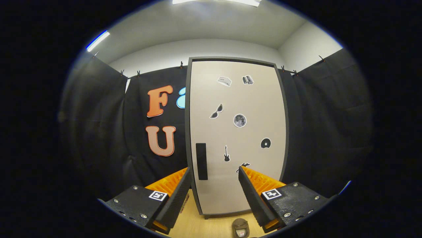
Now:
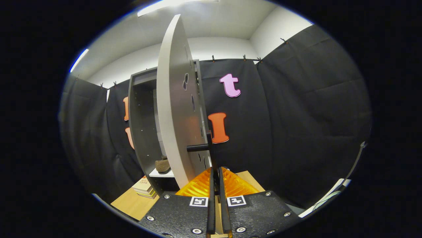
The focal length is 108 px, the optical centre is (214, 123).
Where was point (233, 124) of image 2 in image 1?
hidden
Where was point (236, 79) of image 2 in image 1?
hidden
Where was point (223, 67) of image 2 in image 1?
hidden
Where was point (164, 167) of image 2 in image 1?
hidden
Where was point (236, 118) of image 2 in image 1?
hidden
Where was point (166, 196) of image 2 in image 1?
on the gripper
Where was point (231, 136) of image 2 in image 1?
hidden
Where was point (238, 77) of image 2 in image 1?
hidden
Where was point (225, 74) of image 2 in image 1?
hidden
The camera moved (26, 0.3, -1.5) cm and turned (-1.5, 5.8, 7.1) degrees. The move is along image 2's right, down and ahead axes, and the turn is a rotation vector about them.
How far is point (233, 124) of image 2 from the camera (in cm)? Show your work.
Match in image 1: hidden, so can't triangulate
Depth by eye ≈ 91.1 cm
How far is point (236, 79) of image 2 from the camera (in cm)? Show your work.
Match in image 1: hidden, so can't triangulate
Depth by eye ≈ 91.3 cm
